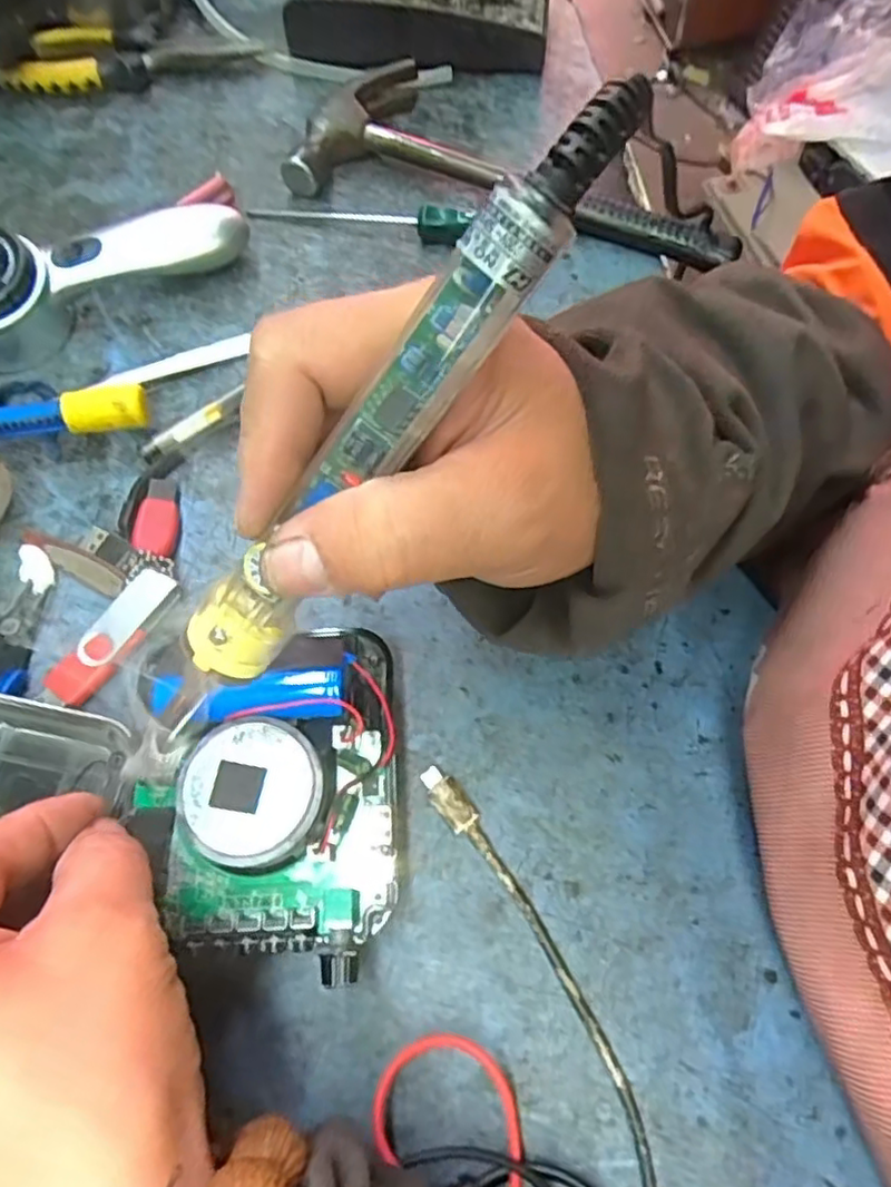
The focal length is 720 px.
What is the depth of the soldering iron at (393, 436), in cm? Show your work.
Opposite edges: (642, 74), (157, 746)
Actual span across the line of sight ≈ 20.4 cm
Span in the image = √((642 - 157)² + (746 - 74)²) = 829 px
Depth = focal length · actual span / span in the image = 720 · 20.4 / 829 = 17.7 cm
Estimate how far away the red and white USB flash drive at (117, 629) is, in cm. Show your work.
Opposite edges: (168, 575), (52, 702)
Actual span across the line of sight ≈ 7.1 cm
Span in the image = √((168 - 52)² + (702 - 575)²) = 172 px
Depth = focal length · actual span / span in the image = 720 · 7.1 / 172 = 29.7 cm
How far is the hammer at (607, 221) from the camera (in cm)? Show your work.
Opposite edges: (281, 164), (741, 248)
Actual span across the line of sight ≈ 26.6 cm
Span in the image = √((741 - 281)² + (248 - 164)²) = 468 px
Depth = focal length · actual span / span in the image = 720 · 26.6 / 468 = 40.9 cm
